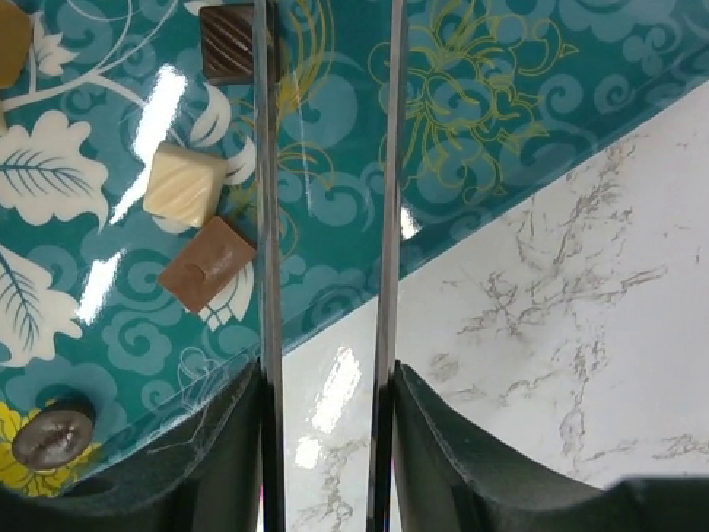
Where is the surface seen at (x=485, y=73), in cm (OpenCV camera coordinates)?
(4.7, -7.0, 21.3)

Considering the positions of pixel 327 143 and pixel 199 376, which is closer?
pixel 327 143

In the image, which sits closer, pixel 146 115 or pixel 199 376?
pixel 146 115

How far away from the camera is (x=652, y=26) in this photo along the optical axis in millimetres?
209

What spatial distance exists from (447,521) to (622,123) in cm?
17.8

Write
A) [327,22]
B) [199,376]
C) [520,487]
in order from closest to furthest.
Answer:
[520,487], [327,22], [199,376]

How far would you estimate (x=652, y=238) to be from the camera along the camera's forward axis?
9.15 inches

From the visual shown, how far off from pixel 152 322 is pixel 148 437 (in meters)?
0.049

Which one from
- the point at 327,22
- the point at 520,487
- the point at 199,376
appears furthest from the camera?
the point at 199,376

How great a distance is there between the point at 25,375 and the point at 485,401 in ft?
0.663

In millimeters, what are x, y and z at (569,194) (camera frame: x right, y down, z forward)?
(84, -28, 228)

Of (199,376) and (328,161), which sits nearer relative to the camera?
(328,161)

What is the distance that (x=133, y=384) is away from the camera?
0.243 m

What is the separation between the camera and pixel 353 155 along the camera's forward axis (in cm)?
21.9

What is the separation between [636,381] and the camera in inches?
9.74

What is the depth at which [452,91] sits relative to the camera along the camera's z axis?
21.4cm

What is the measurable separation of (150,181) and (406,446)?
143 mm

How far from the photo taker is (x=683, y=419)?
9.92 inches

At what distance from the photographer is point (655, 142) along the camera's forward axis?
0.732ft

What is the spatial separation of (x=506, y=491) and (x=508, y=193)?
160 millimetres

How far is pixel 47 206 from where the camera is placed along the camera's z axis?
0.732 ft

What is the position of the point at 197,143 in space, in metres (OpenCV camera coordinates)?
(-0.060, -0.046, 0.218)

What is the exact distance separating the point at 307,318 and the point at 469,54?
0.116 meters
